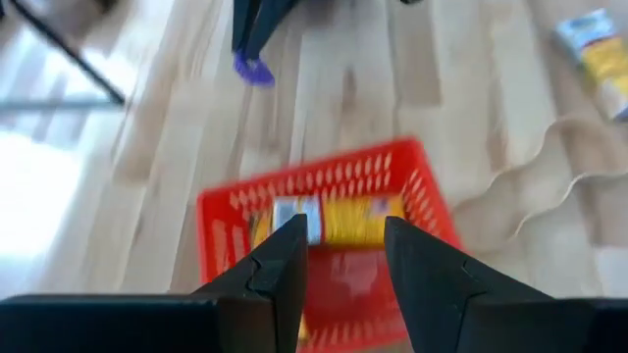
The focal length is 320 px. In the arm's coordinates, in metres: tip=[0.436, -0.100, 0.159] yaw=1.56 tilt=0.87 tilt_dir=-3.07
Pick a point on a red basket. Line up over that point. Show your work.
Red basket: pixel (354, 320)
Spot straight below the gripper: (349, 298)
Offset right in the picture ~ 0.003 m
Offset up in the picture ~ -0.014 m
Picture right, in the arm's axes = (cos(yaw), sin(yaw)) = (cos(1.56), sin(1.56)) = (0.011, 1.000)
Picture up, in the arm's axes = (-sin(yaw), cos(yaw)) = (-1.000, 0.011)
Move = offset right * picture right + offset up * picture up = 0.003 * (0.011, 1.000) + (-0.014) * (-1.000, 0.011) = (0.014, 0.003) m
New position = tip + move = (0.436, -0.100) + (0.014, 0.003) = (0.450, -0.097) m
Length of the move = sqrt(0.014**2 + 0.003**2) = 0.014 m
Lined up before moving (within 0.02 m)? 0.014 < 0.02, so yes
